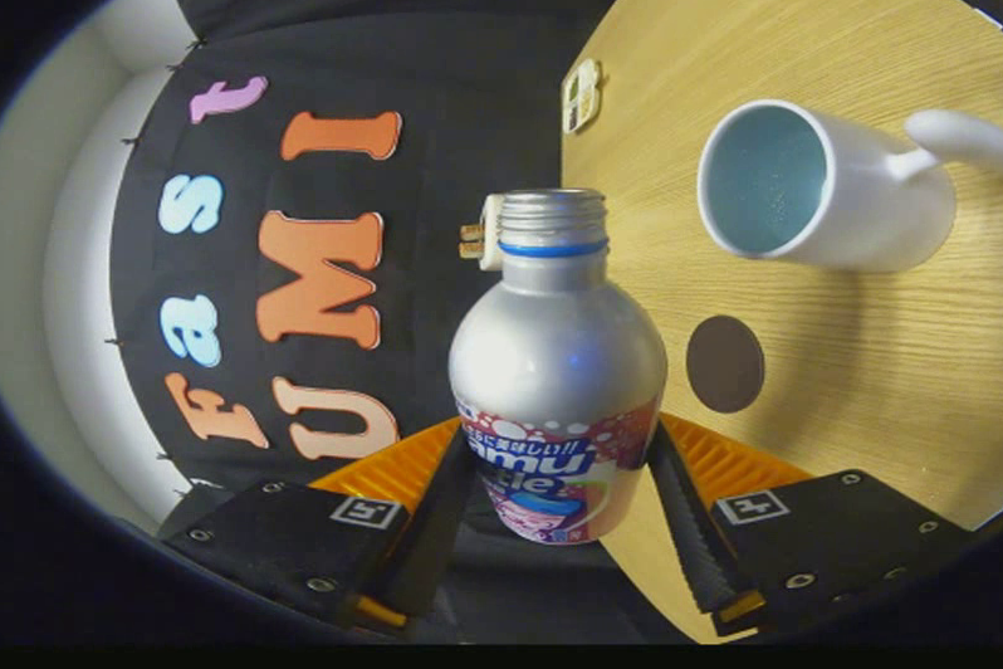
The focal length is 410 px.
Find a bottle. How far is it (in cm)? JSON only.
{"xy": [554, 374], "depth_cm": 9.5}
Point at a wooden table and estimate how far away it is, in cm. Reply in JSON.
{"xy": [862, 336], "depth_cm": 13.6}
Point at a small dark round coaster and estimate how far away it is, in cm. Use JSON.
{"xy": [724, 364], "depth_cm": 23.2}
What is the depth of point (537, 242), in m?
0.10
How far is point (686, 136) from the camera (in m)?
0.27
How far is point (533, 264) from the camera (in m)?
0.10
